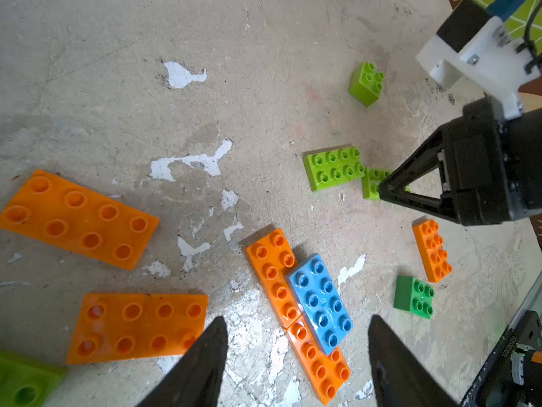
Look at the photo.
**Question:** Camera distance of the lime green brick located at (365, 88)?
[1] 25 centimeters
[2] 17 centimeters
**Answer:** 1

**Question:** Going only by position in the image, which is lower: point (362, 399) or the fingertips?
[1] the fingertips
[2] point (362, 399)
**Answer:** 2

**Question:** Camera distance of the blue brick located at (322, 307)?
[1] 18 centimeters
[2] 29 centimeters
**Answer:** 1

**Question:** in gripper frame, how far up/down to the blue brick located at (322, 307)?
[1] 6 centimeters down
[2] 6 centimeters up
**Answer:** 1

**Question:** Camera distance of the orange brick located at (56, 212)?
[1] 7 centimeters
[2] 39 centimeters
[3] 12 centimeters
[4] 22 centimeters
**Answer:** 3

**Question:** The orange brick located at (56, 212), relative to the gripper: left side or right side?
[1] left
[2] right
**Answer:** 1

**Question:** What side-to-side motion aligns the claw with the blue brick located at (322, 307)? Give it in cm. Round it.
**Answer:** 2 centimeters right.

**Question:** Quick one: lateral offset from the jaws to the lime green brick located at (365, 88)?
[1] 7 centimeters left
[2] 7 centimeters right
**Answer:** 2

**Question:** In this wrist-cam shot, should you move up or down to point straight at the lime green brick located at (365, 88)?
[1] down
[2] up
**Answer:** 2

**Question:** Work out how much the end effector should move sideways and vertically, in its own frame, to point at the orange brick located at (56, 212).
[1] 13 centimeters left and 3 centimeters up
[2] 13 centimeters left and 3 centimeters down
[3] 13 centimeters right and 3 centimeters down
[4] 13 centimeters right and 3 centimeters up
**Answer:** 1

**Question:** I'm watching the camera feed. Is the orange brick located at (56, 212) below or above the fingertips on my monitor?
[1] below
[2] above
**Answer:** 2

